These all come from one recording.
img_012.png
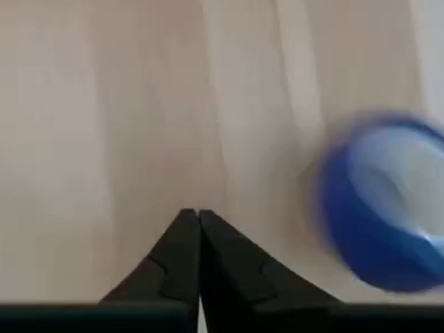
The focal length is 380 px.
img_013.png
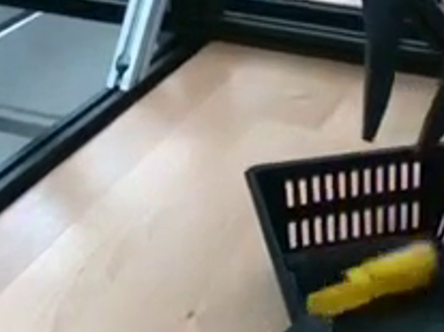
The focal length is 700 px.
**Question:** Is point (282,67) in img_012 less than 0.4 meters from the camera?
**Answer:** yes

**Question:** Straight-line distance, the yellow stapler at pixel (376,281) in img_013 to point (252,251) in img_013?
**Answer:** about 0.076 meters

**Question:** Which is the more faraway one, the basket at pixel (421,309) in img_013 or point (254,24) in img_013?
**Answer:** point (254,24) in img_013

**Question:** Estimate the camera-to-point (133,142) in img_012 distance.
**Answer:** about 0.157 meters

